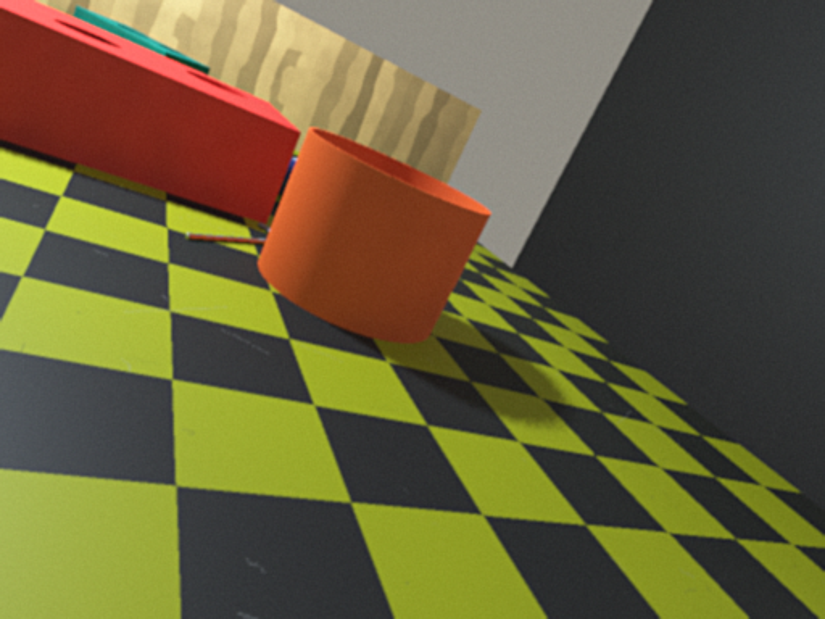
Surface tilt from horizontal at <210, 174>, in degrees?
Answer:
90
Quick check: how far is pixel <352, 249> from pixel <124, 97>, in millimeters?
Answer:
176
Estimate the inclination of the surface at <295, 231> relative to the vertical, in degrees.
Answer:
0
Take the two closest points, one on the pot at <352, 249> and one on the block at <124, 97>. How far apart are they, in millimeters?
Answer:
46
